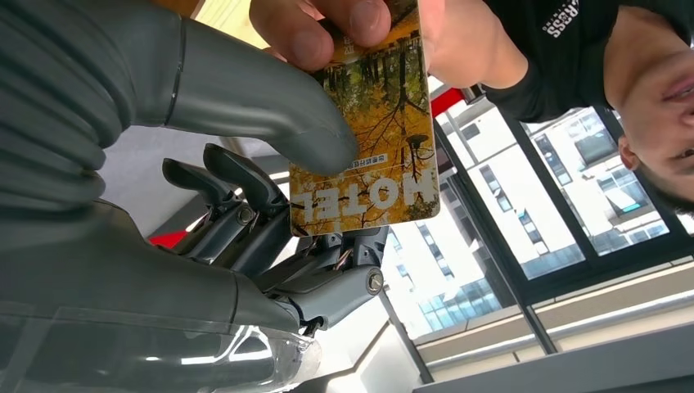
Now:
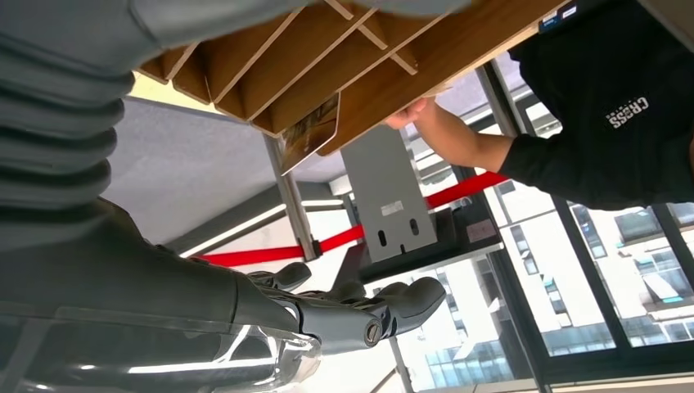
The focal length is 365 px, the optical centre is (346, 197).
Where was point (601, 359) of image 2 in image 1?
[574, 272]
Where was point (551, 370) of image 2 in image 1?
[531, 292]
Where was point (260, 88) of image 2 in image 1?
out of view
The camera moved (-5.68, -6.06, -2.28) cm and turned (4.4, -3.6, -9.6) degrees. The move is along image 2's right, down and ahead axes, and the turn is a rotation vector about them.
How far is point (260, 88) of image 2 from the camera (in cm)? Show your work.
Same point in image 1: out of view, so can't triangulate
Estimated depth ≈ 23.0 cm
